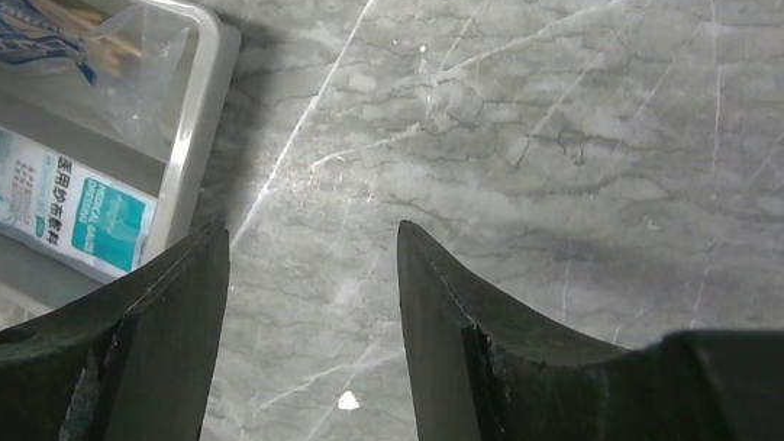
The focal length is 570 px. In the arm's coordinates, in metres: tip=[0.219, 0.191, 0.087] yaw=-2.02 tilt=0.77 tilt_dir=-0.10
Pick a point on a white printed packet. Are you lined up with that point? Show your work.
White printed packet: pixel (28, 195)
Where the gripper would land if lowered straight down: (382, 182)
Gap right in the picture ~ -0.162 m
Gap up in the picture ~ -0.012 m
Picture right, in the arm's axes = (cos(yaw), sin(yaw)) = (cos(-2.02), sin(-2.02)) = (-0.434, -0.901)
Picture up, in the arm's axes = (-sin(yaw), cos(yaw)) = (0.901, -0.434)
Move = gap right * picture right + gap up * picture up = -0.162 * (-0.434, -0.901) + (-0.012) * (0.901, -0.434) = (0.059, 0.151) m
Target = tip + move = (0.219, 0.191) + (0.059, 0.151) = (0.278, 0.342) m
Distance to move = sqrt(0.059**2 + 0.151**2) = 0.162 m
Lined up (within 0.02 m)? 0.162 >= 0.02, so no
